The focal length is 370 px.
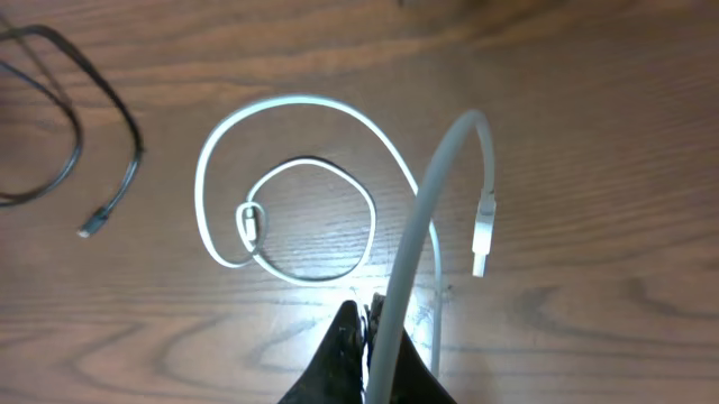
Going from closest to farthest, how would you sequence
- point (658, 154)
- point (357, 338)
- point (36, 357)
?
1. point (357, 338)
2. point (658, 154)
3. point (36, 357)

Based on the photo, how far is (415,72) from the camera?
256 millimetres

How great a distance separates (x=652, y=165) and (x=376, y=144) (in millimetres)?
190

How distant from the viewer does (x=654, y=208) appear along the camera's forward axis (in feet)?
0.831

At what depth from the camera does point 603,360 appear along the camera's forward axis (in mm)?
282

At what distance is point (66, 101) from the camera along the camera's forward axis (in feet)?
0.967

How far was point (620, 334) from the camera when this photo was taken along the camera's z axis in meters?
0.276

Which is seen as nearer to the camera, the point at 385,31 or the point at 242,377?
the point at 385,31

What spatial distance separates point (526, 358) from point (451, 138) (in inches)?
7.35

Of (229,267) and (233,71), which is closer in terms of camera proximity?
(233,71)

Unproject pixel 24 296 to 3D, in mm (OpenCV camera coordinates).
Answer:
(-315, 92, 342)

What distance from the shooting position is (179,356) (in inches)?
13.14

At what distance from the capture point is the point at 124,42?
0.278 meters

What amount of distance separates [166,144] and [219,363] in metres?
0.199

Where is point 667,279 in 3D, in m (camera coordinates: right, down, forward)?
(0.227, 0.058, 0.262)

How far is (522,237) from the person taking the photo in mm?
270

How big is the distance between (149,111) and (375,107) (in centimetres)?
17.9
